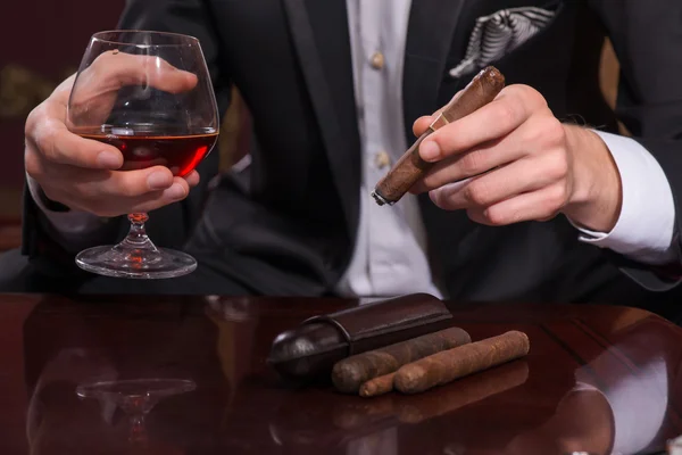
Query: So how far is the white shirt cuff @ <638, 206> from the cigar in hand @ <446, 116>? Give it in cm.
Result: Close to 20.4 centimetres.
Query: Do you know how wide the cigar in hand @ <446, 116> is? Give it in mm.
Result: Looks like 21 millimetres.
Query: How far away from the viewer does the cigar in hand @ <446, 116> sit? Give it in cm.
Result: 86.6 centimetres or so.
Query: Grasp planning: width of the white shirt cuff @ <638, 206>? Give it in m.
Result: Something like 0.084 metres.
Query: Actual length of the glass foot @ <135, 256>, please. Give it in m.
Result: I'd guess 0.076 metres.
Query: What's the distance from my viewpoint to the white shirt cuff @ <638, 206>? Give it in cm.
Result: Somewhere near 100.8 centimetres.
